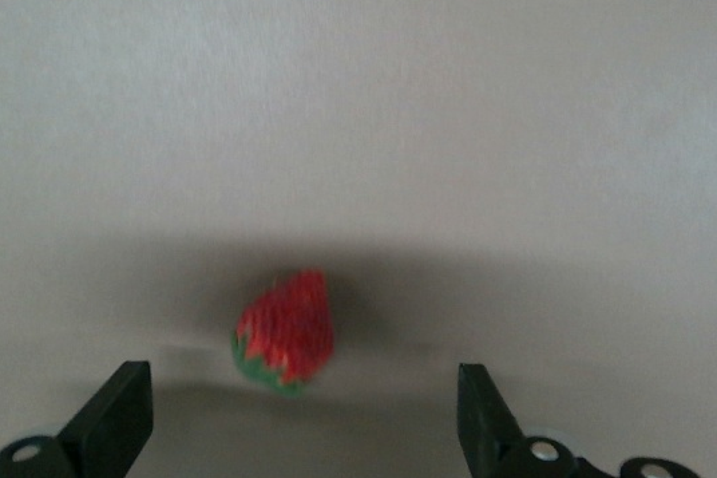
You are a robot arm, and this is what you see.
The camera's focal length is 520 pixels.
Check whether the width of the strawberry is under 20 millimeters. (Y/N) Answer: N
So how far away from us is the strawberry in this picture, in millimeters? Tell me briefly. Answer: Somewhere near 160 millimeters.
